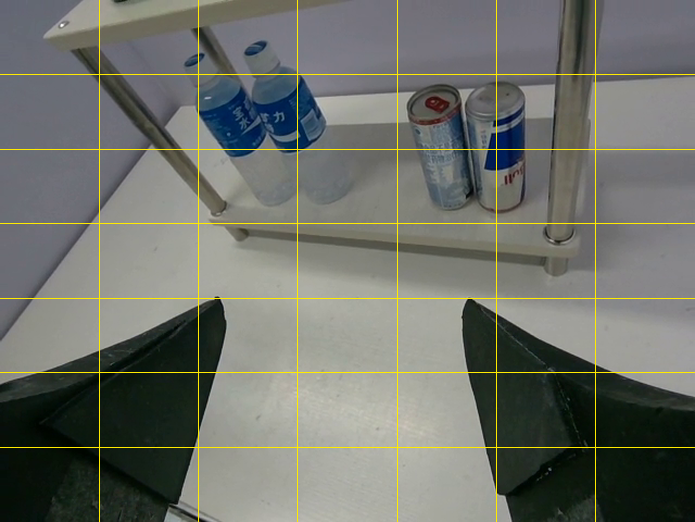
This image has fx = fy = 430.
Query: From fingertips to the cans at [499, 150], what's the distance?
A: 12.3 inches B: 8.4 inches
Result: A
